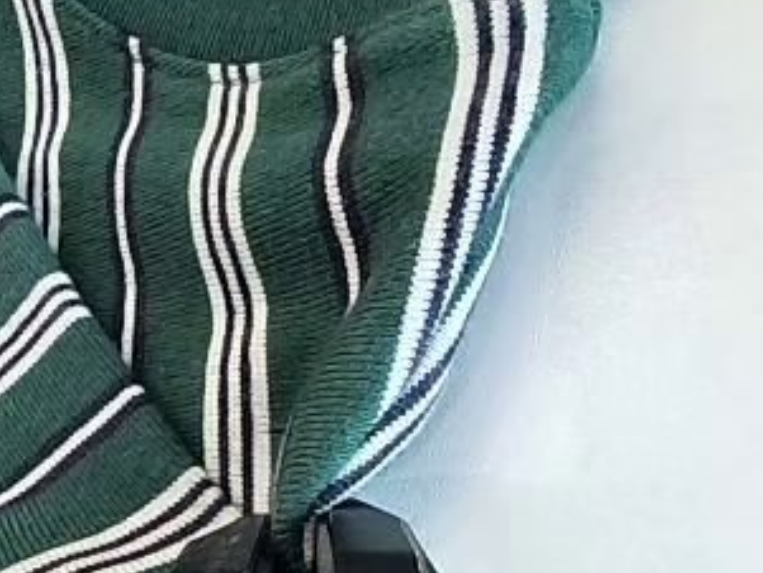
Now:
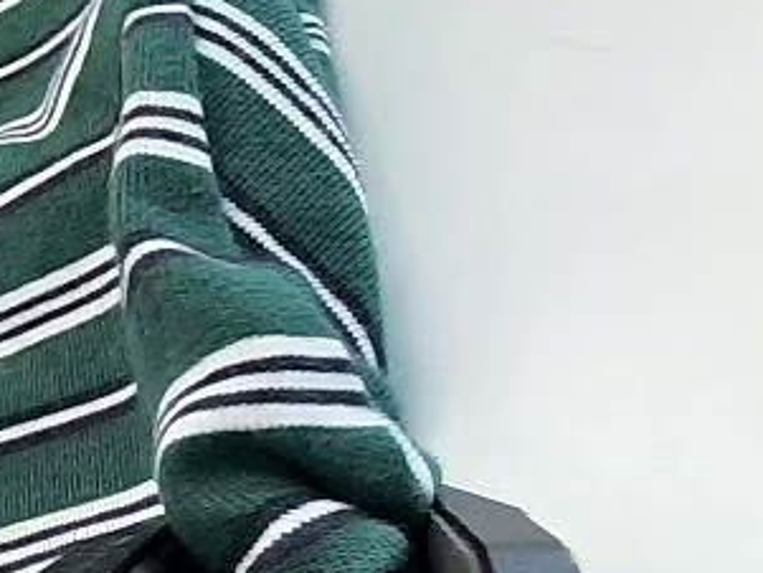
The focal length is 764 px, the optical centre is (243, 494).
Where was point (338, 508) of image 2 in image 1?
moved
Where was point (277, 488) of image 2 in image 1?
moved
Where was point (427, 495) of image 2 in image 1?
moved
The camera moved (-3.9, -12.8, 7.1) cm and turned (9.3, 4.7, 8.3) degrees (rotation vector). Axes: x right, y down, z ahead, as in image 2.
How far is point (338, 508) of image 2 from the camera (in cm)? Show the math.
Same point in image 1: it moved, so can't triangulate
Estimated depth ≈ 8.1 cm
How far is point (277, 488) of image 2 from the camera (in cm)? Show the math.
Same point in image 1: it moved, so can't triangulate
Estimated depth ≈ 8.3 cm
